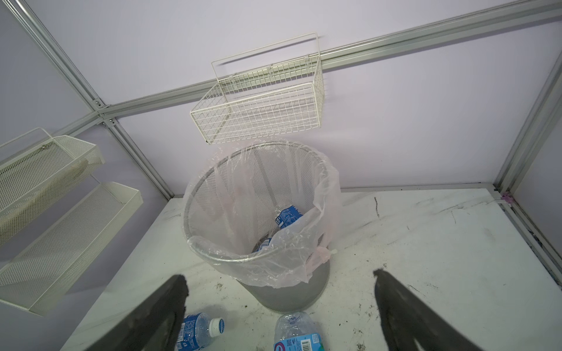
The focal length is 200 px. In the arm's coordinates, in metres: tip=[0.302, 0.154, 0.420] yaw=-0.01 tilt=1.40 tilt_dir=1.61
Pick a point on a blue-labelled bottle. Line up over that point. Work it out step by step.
Blue-labelled bottle: at (287, 216)
Going straight down, the gripper lands: below the picture
Gap right in the picture ≈ -0.053 m
Gap up in the picture ≈ 0.277 m
Picture right, in the arm's axes = (cos(yaw), sin(yaw)) = (cos(-0.01), sin(-0.01)) = (1.000, -0.010)
Picture up, in the arm's axes = (-sin(yaw), cos(yaw)) = (0.010, 1.000)
Move = gap right · picture right + gap up · picture up = -0.053 · (1.000, -0.010) + 0.277 · (0.010, 1.000) = (-0.050, 0.278) m
Target = tip + move = (0.302, 0.154) + (-0.050, 0.278) = (0.252, 0.432) m
Length of the move = √((-0.050)² + 0.278²) = 0.282 m
Lined up to begin with (within 0.02 m)? 0.282 ≥ 0.02, so no
